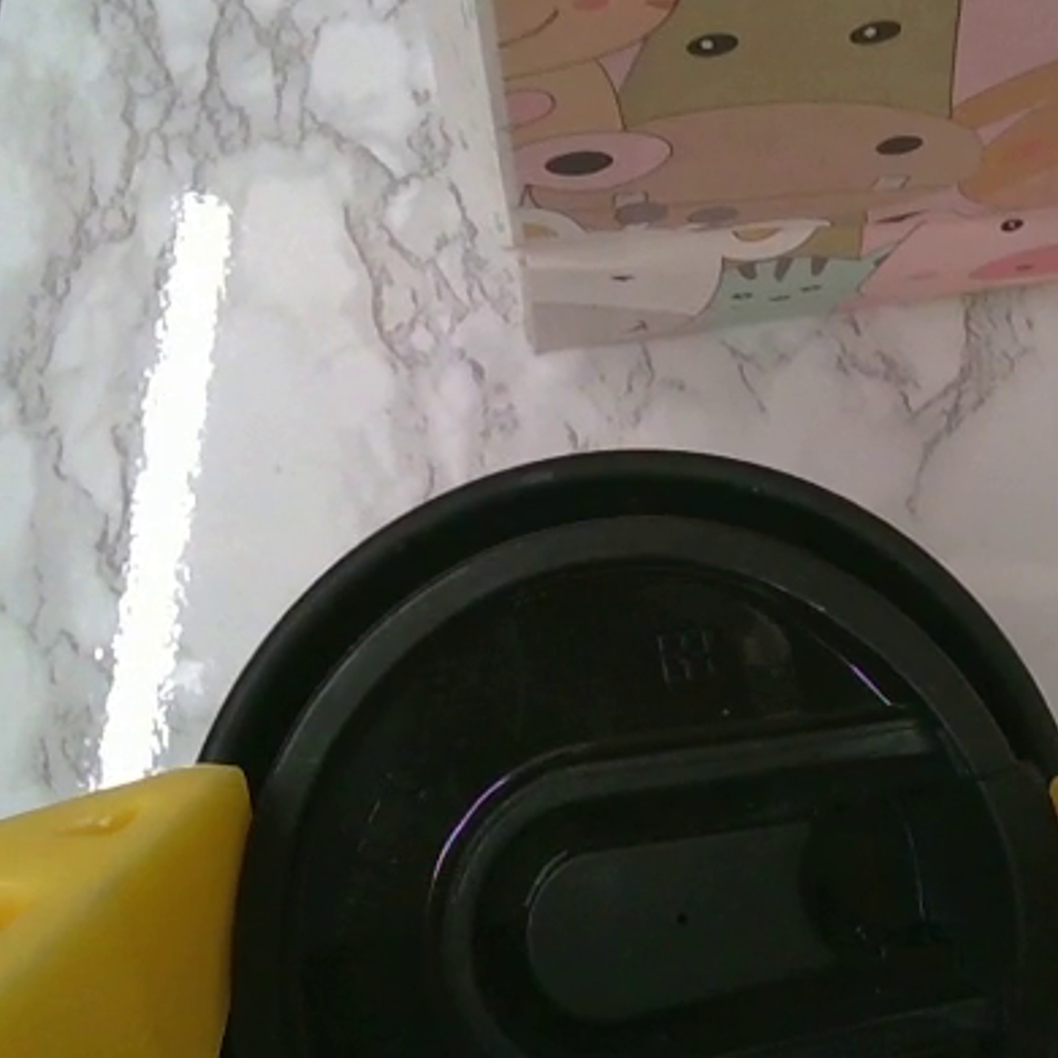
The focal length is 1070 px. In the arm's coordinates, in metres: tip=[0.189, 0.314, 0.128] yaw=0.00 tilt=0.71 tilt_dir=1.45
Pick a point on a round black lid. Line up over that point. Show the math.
Round black lid: pixel (641, 788)
Going straight down, the gripper lands at: (642, 817)
Error right in the image ≈ 0.000 m
Error up in the image ≈ 0.003 m
Image right, in the arm's axes = (cos(yaw), sin(yaw)) = (cos(0.00), sin(0.00)) = (1.000, 0.000)
Image up, in the arm's axes = (-sin(yaw), cos(yaw)) = (0.000, 1.000)
Move = error right × image right + error up × image up = 0.000 × (1.000, 0.000) + 0.003 × (0.000, 1.000) = (0.000, 0.003) m
New position = tip + move = (0.189, 0.314) + (0.000, 0.003) = (0.189, 0.317) m
Length of the move = √(0.000² + 0.003²) = 0.003 m
Lined up already (within 0.02 m)? 0.003 < 0.02, so yes
